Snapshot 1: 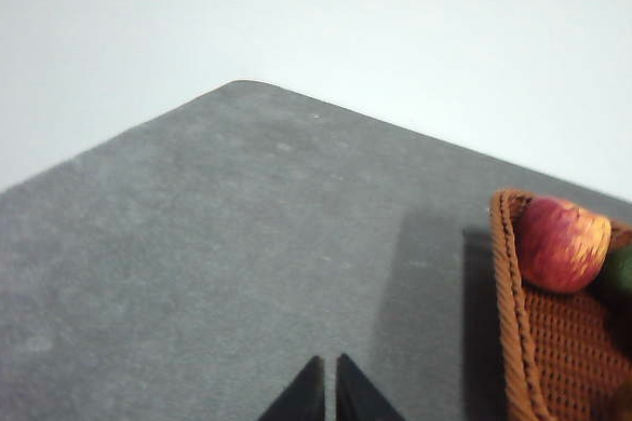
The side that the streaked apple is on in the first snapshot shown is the right.
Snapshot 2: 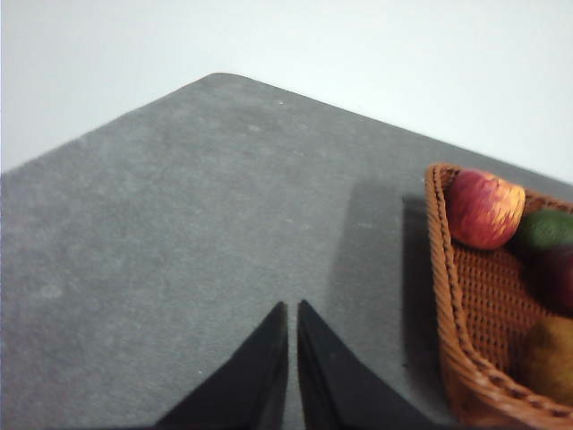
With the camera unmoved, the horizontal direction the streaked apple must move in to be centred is left.
